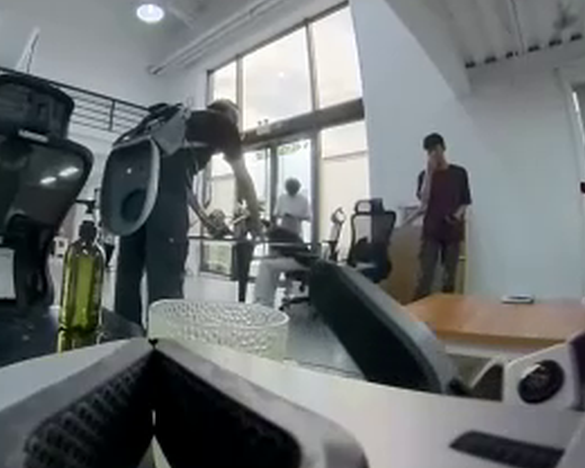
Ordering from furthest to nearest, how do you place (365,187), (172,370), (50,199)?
(365,187) > (50,199) > (172,370)

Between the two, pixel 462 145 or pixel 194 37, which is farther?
pixel 194 37

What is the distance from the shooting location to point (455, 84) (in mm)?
3389

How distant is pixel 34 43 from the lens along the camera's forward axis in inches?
137.49

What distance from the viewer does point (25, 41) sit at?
11.585 ft

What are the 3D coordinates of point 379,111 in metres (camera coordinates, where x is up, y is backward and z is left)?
(1.369, -3.984, -1.058)

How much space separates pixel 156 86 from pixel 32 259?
5.301 metres

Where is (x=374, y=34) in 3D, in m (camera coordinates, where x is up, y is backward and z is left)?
(2.359, -3.972, -1.159)

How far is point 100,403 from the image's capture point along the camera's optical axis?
0.075 metres

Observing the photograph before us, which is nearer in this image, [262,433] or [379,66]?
[262,433]

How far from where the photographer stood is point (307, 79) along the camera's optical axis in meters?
4.603

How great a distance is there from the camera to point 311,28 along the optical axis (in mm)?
4572

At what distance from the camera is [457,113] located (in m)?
3.621

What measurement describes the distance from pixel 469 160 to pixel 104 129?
4737 mm

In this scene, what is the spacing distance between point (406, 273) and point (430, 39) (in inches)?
85.95

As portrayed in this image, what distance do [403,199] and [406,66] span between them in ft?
4.943

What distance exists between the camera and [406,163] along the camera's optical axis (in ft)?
12.636
